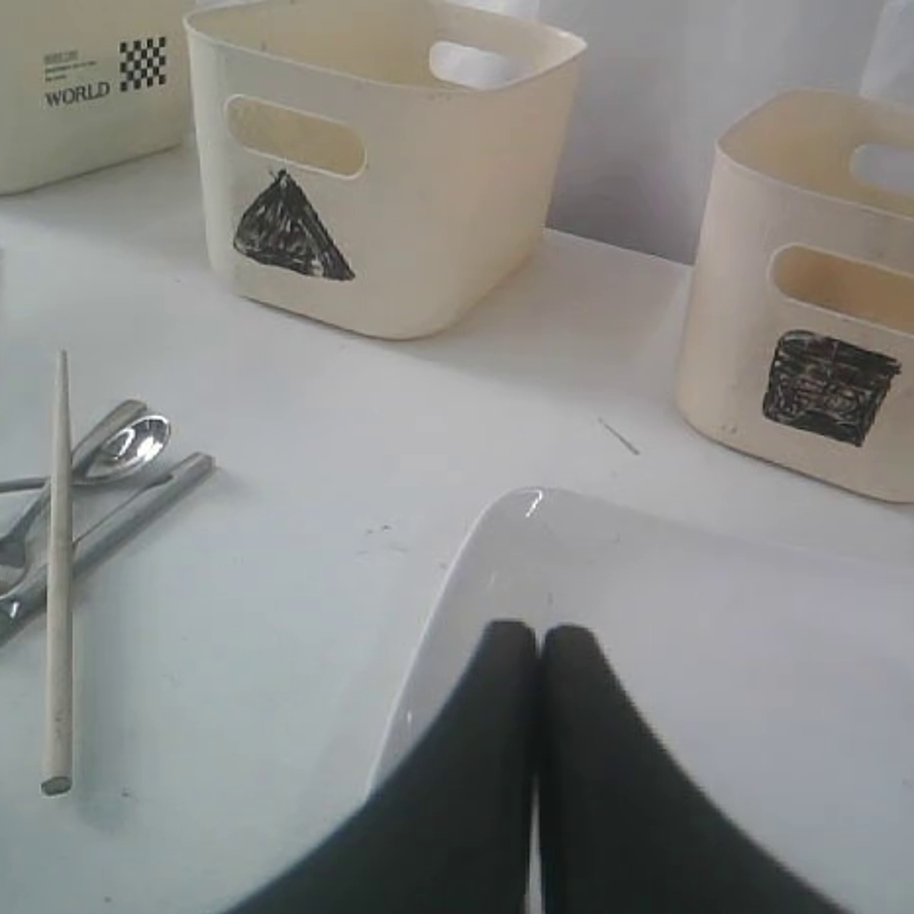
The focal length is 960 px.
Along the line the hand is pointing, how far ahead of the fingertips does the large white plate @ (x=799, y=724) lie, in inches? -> 7.6 inches
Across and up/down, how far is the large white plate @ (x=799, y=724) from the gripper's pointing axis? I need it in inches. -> Right by 3.9 inches; down by 6.1 inches
